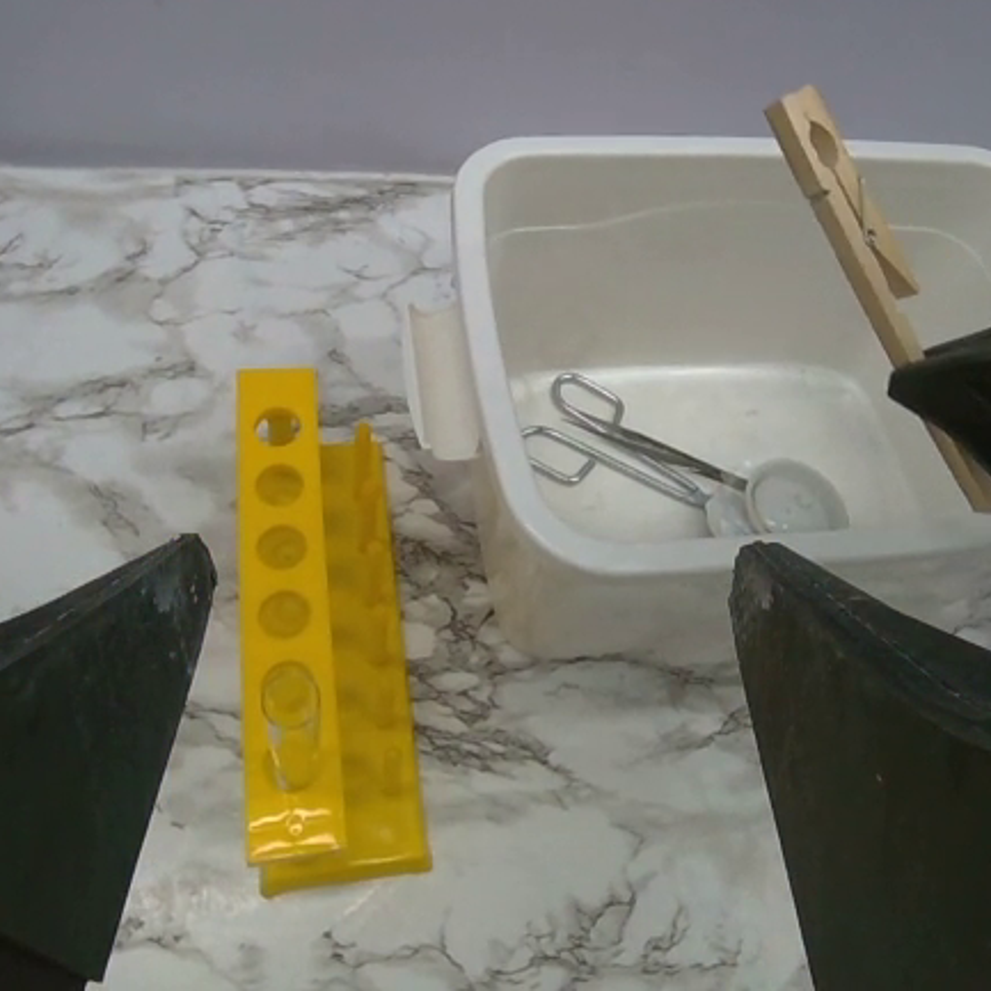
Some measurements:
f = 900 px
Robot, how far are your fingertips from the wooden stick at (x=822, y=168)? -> 25.0 cm
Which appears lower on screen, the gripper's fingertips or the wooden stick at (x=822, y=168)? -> the gripper's fingertips
